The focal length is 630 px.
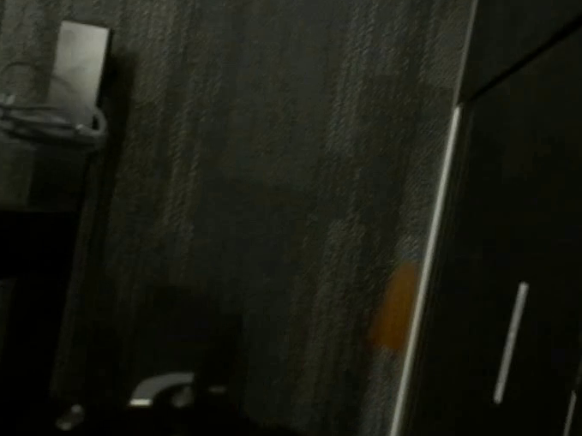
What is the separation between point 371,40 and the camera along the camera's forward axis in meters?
0.95

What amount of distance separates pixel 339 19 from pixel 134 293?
20.30 inches

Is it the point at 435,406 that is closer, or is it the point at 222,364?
the point at 222,364

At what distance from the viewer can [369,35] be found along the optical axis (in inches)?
37.52

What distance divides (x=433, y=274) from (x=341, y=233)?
9.14 inches

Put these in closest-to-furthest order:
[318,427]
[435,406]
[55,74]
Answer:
1. [435,406]
2. [55,74]
3. [318,427]

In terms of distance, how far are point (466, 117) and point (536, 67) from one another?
20.9cm

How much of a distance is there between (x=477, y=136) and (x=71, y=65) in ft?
1.84

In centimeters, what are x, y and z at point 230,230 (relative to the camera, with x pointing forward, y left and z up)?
(95.5, 9.2, -2.0)

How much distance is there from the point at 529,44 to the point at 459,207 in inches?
7.76

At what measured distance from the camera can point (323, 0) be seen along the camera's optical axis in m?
0.95

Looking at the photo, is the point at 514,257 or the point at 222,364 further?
the point at 514,257

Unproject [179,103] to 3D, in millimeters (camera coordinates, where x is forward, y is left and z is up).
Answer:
(955, 167, 172)

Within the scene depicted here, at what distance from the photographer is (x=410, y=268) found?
3.149 ft

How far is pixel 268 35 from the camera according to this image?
95.3cm

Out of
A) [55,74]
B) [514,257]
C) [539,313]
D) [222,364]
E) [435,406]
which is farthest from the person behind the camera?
[55,74]

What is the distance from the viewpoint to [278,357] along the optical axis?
958mm

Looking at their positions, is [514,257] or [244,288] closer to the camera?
[514,257]

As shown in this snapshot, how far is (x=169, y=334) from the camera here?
95.7cm

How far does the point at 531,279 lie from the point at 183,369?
648 millimetres

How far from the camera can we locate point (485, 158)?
610mm

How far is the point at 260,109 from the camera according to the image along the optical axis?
0.95 metres

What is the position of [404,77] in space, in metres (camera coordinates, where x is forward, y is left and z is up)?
(0.954, -0.170, 0.210)
